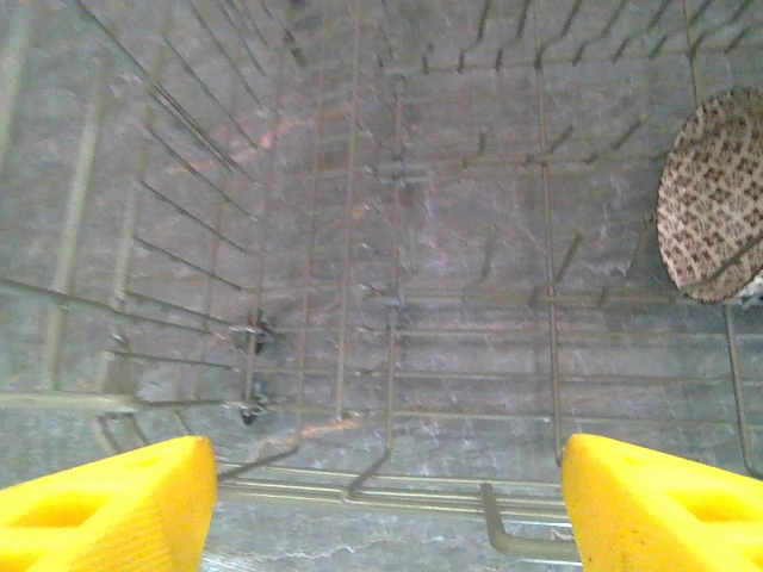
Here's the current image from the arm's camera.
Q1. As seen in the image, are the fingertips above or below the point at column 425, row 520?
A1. above

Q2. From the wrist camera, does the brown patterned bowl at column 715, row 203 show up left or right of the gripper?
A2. right

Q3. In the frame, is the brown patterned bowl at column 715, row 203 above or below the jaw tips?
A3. above

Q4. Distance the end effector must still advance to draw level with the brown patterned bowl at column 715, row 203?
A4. approx. 0.227 m

